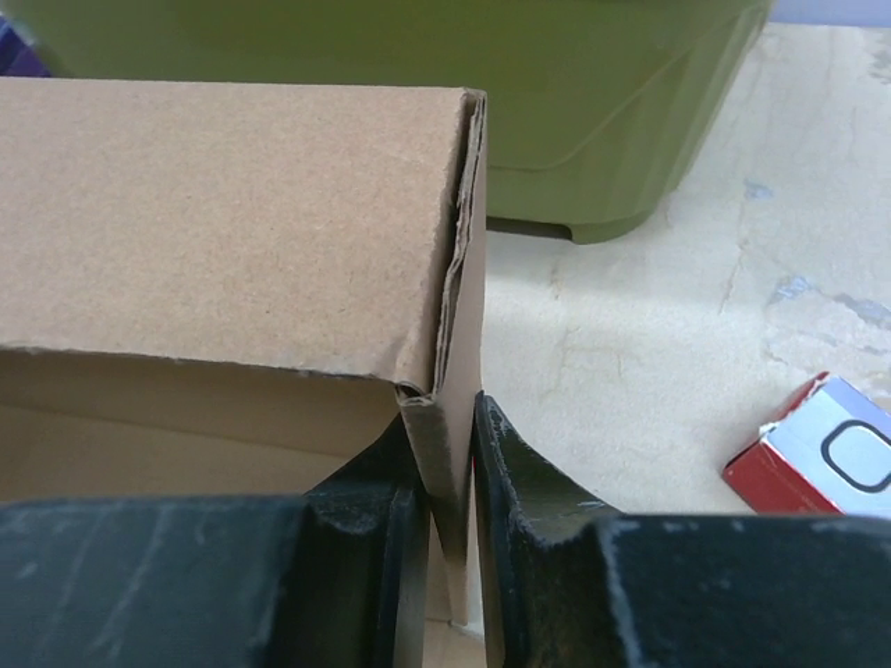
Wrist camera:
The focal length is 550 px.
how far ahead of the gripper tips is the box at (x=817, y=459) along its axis Around 1.1 centimeters forward.
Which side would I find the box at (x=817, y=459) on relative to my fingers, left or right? From what I can see, right.
